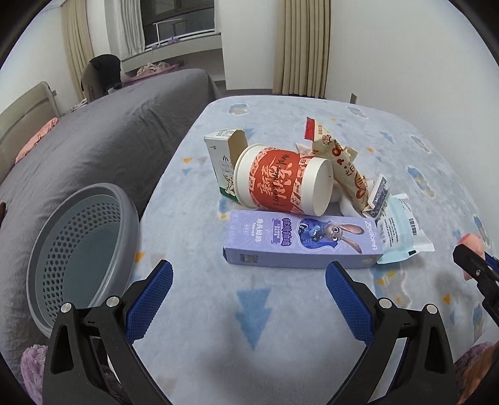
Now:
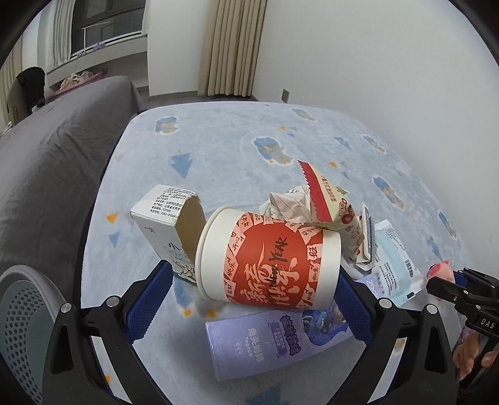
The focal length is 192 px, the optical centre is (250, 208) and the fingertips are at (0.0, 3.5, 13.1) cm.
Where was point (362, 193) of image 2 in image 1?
[391, 174]
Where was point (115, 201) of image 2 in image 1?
[191, 151]
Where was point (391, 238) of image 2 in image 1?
[402, 202]
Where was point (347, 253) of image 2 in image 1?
[350, 193]
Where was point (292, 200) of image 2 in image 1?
[308, 148]
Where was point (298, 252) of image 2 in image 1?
[294, 160]
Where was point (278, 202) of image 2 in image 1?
[299, 149]
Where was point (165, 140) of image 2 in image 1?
[236, 118]
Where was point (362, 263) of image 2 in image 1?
[366, 212]
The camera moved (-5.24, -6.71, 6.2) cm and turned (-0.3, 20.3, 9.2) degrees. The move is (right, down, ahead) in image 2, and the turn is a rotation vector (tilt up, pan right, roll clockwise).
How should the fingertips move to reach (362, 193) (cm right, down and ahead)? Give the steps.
Same point in image 1: (391, 174)
Lens distortion: too large to triangulate
Depth ~ 27.1 cm
Right of the camera ~ 18.1 cm
Down from the camera ~ -2.5 cm
From the fingertips = (right, down, depth) - fingertips = (18.1, -2.5, 27.1) - (0.0, 3.5, 13.1) = (18.1, -6.0, 14.0) cm
Between the fingers? no
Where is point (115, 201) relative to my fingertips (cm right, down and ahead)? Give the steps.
Same point in image 1: (191, 151)
Lens distortion: too large to triangulate
Depth ~ 19.4 cm
Right of the camera ~ -16.6 cm
Down from the camera ~ -0.9 cm
From the fingertips = (right, down, depth) - fingertips = (-16.6, -0.9, 19.4) - (0.0, 3.5, 13.1) = (-16.6, -4.4, 6.3) cm
Between the fingers? no
